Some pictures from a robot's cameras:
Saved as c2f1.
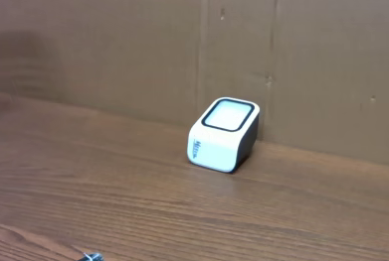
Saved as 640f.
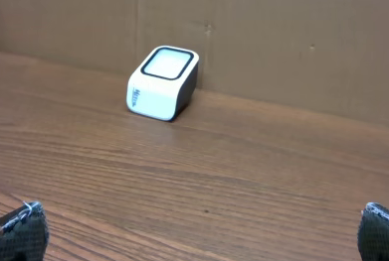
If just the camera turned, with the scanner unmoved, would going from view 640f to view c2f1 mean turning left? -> yes
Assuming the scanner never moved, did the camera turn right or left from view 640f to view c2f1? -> left
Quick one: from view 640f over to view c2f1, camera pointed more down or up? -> up
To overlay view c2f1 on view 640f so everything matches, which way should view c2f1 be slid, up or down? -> up
